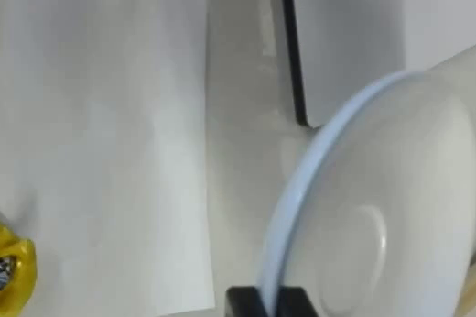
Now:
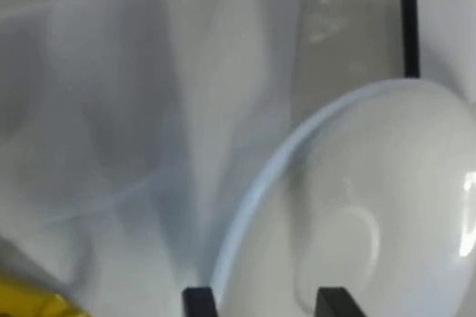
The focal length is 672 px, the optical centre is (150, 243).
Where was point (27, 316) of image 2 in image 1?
out of view
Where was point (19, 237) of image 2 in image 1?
out of view
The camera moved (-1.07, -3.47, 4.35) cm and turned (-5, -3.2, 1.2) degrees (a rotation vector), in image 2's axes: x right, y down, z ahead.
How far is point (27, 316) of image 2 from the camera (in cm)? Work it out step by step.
In image 1: out of view, so can't triangulate
Depth ≈ 16.0 cm
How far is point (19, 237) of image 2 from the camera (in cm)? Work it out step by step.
In image 1: out of view, so can't triangulate
Depth ≈ 15.6 cm
